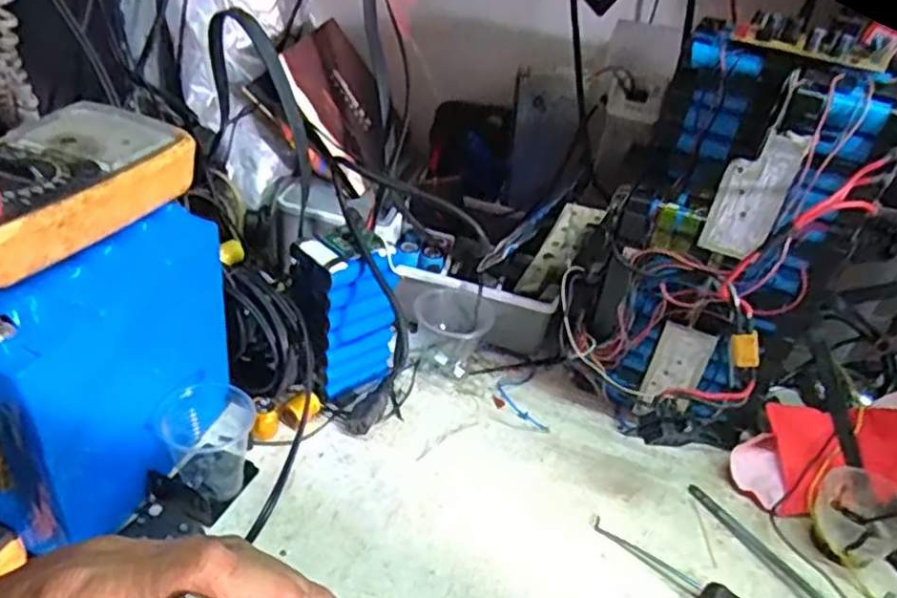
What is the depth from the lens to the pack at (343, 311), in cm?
56.5
